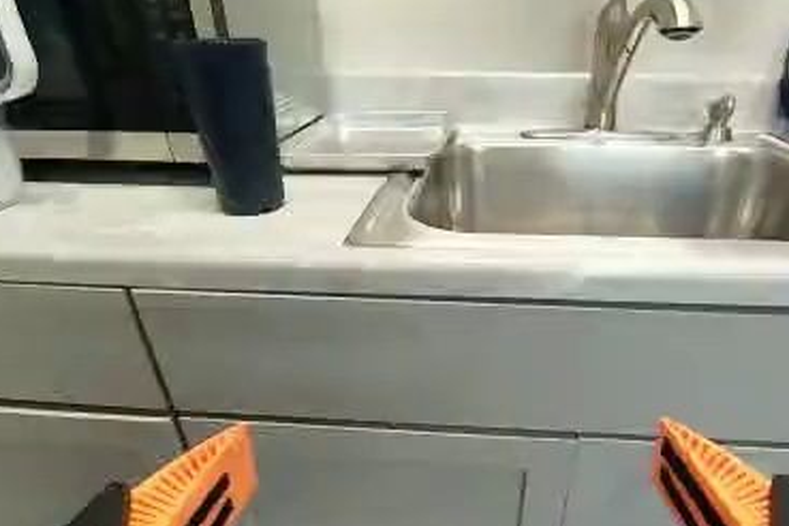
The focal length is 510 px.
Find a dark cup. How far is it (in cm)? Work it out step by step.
Location: (223, 71)
Opposite edges: (219, 39), (243, 215)
Apparent span = √((243 - 219)² + (215 - 39)²) = 178 px
Physical span ≈ 16.8 cm
Depth = focal length × physical span / apparent span = 510 × 16.8 / 178 = 48.1 cm
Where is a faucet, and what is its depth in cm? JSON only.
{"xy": [623, 24], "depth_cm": 77.6}
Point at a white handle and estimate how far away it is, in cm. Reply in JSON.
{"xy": [24, 67], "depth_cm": 50.6}
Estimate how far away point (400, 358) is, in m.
0.51
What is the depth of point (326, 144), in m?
0.82
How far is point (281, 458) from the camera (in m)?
0.58
